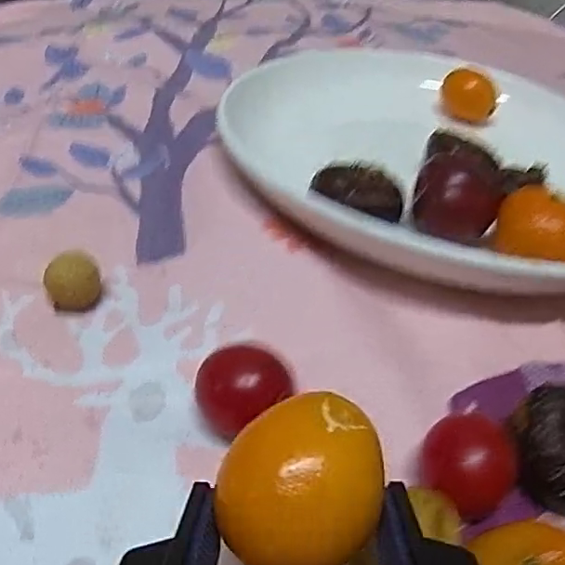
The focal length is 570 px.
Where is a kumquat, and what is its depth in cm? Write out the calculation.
Location: (301, 484)
Endpoints: (219, 471), (381, 498)
Size in pixels = √((381 − 219)² + (498 − 471)²) = 164 px
Real size ≈ 3.2 cm
Distance from the camera = focal length × real size / size in pixels = 570 × 3.2 / 164 = 11.1 cm
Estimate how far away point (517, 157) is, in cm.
32.6
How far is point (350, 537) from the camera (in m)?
0.107
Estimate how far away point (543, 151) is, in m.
0.333
